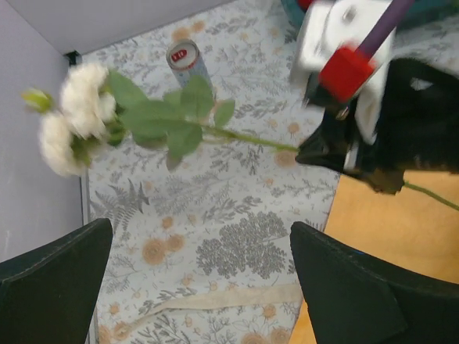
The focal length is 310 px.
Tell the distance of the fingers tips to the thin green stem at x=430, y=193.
450 millimeters
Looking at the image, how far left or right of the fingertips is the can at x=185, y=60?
27 millimeters to the left
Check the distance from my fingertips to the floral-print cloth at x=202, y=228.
377 millimeters
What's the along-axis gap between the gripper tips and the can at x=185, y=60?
365 millimeters
